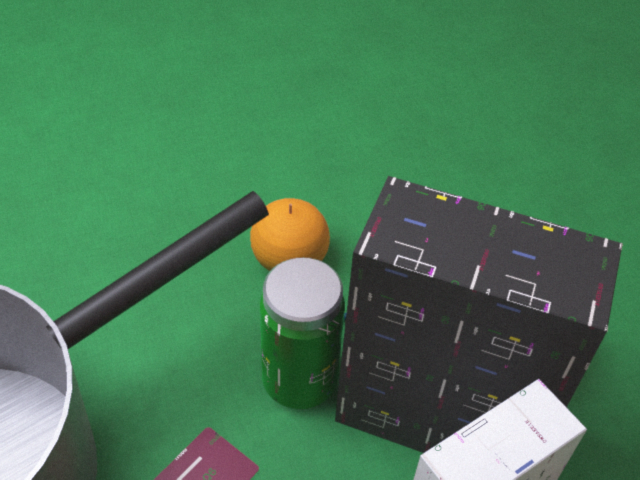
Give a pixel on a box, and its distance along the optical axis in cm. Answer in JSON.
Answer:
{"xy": [464, 312], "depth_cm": 48.8}

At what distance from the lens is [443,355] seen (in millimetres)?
527

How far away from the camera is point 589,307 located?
464 mm

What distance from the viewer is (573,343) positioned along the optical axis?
473mm

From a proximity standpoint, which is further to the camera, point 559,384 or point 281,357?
point 281,357

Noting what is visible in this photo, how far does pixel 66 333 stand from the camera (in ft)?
1.810

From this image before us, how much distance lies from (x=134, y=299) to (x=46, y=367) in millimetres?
115

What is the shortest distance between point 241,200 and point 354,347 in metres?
0.135

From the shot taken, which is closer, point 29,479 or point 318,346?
point 29,479

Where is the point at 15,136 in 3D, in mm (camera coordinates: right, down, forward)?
(-310, -105, 838)

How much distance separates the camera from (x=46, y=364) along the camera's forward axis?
62.4 cm

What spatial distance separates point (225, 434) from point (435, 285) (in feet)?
0.786

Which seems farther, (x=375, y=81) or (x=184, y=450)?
(x=375, y=81)

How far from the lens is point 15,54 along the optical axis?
3.035ft

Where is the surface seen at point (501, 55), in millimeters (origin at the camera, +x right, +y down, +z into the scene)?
(211, -215, 959)

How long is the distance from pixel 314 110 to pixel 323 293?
1.177ft

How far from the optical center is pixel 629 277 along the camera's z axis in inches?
29.44

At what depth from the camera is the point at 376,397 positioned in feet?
1.945
